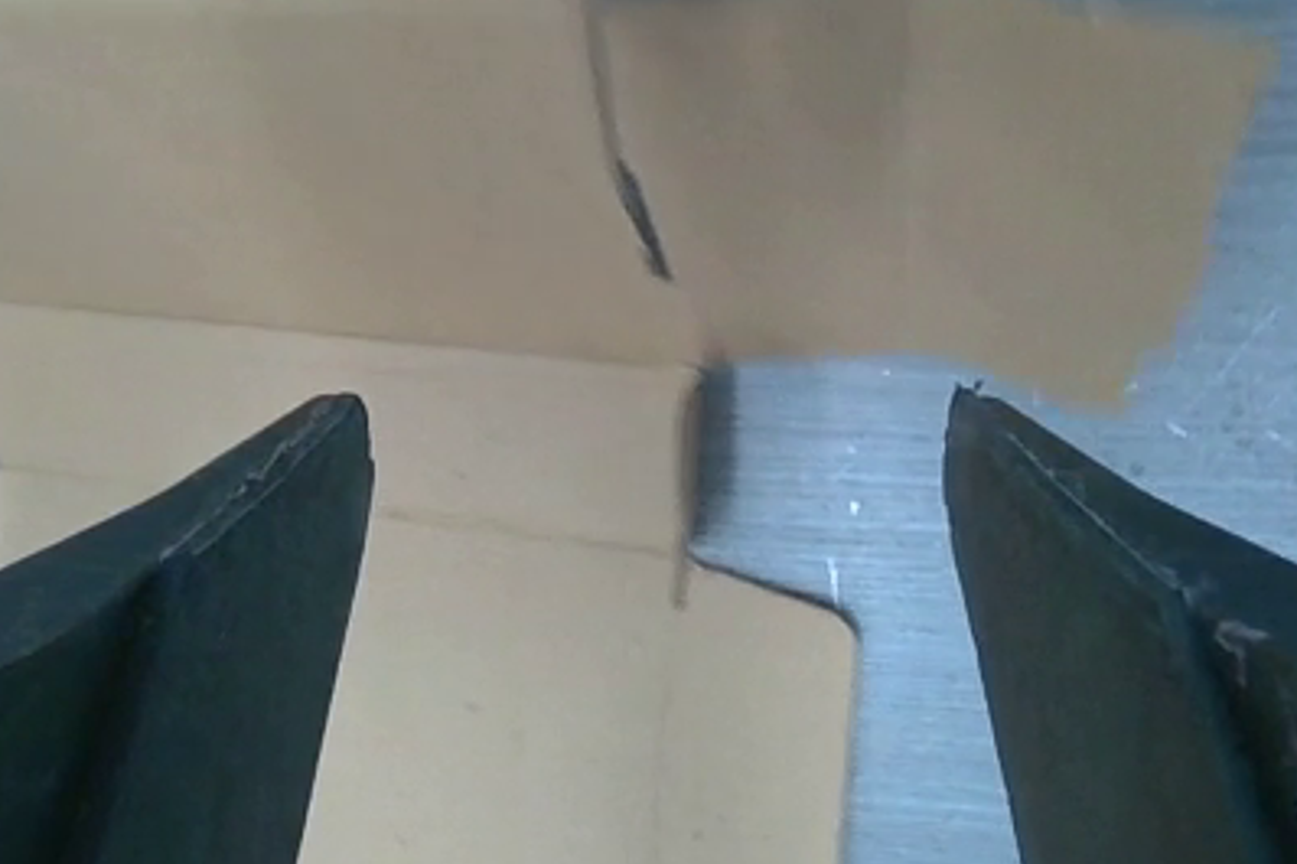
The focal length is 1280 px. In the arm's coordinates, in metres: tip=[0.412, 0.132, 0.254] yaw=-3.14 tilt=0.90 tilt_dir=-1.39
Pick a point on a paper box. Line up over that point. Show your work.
Paper box: pixel (177, 30)
Spot straight below the gripper: (826, 325)
Gap right in the picture ≈ -0.117 m
Gap up in the picture ≈ 0.064 m
Picture right, in the arm's axes = (cos(yaw), sin(yaw)) = (cos(-3.14), sin(-3.14)) = (-1.000, -0.002)
Picture up, in the arm's axes = (-sin(yaw), cos(yaw)) = (0.002, -1.000)
Move = gap right · picture right + gap up · picture up = -0.117 · (-1.000, -0.002) + 0.064 · (0.002, -1.000) = (0.117, -0.064) m
Target = tip + move = (0.412, 0.132) + (0.117, -0.064) = (0.529, 0.068) m
Length of the move = √(0.117² + (-0.064)²) = 0.133 m
Lined up to begin with (within 0.02 m)? 0.133 ≥ 0.02, so no
